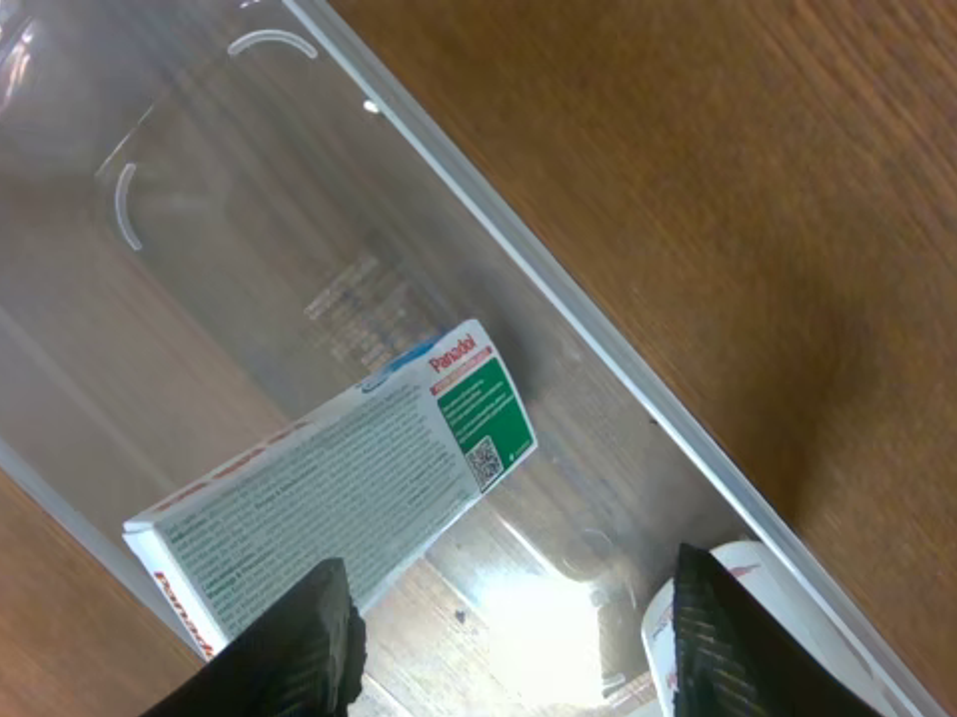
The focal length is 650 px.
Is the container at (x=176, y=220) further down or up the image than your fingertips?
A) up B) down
A

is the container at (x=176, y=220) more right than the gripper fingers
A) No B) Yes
A

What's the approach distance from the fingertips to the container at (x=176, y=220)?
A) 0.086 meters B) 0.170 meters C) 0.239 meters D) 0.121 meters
B

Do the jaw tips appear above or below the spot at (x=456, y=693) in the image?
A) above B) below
A

